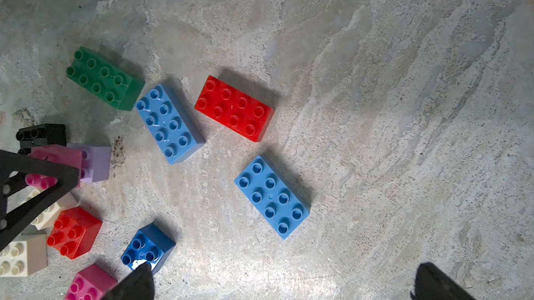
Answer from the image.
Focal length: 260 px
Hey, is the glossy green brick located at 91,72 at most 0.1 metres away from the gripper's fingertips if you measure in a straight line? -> nope
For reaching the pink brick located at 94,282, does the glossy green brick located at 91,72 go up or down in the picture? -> down
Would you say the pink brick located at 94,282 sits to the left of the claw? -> yep
